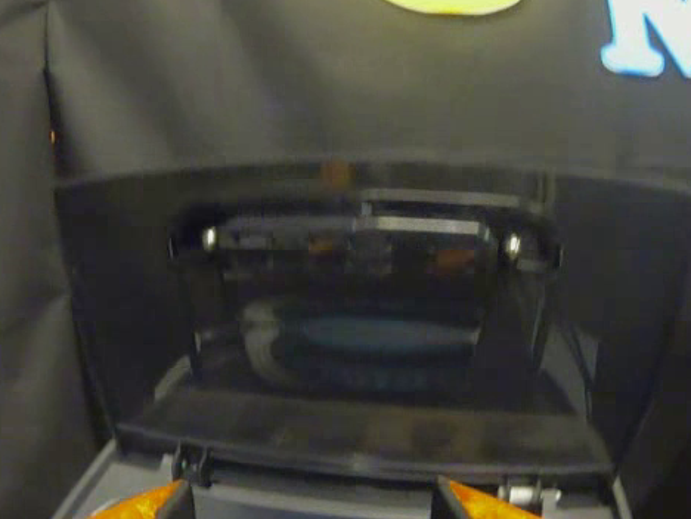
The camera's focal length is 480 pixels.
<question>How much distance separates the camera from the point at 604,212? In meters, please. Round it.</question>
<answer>0.22 meters.</answer>
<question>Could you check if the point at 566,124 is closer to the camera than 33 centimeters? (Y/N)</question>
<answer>N.</answer>
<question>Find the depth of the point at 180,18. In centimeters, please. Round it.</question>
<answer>63 centimeters.</answer>
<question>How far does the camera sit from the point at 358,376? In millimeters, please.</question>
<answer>287 millimeters.</answer>
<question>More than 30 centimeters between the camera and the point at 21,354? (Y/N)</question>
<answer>Y.</answer>
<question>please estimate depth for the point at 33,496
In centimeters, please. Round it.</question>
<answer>57 centimeters.</answer>
